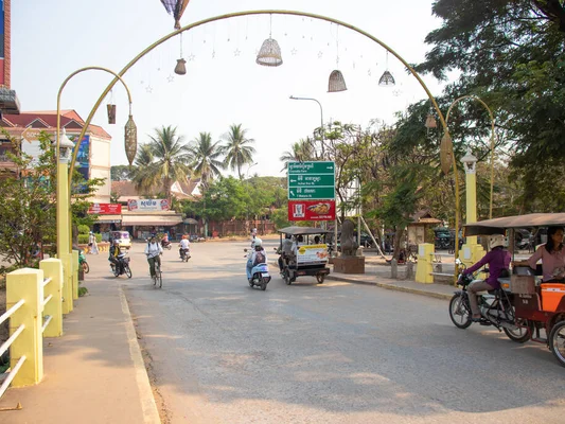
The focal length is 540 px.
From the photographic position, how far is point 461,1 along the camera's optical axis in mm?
18975

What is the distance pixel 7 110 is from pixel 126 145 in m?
2.47

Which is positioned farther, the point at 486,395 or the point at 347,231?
the point at 347,231

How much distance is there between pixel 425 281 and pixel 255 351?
10760 millimetres

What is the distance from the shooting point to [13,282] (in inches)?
218

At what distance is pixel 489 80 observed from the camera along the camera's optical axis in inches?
756

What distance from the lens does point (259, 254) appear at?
1683cm

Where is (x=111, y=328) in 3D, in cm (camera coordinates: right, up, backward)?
(-300, -204, -955)

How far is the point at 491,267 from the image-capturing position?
883cm

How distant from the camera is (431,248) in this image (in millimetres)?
17927

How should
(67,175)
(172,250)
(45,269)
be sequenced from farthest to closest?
1. (172,250)
2. (67,175)
3. (45,269)

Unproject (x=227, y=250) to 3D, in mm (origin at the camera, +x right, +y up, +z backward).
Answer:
(-4637, -3254, -45714)

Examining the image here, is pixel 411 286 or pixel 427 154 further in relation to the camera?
pixel 427 154

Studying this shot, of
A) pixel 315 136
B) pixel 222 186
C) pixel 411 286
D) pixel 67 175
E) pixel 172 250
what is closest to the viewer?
pixel 67 175

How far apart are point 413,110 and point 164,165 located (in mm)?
46008

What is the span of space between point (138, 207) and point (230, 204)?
1115 cm

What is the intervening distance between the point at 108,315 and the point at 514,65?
576 inches

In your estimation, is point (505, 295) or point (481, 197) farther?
point (481, 197)

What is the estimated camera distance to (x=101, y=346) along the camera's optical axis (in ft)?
26.0

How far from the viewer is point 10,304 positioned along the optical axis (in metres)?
5.59

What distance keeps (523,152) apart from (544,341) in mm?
11371

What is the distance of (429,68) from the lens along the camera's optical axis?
2090cm

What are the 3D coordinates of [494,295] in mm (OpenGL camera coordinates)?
(3403, -1336, -8730)
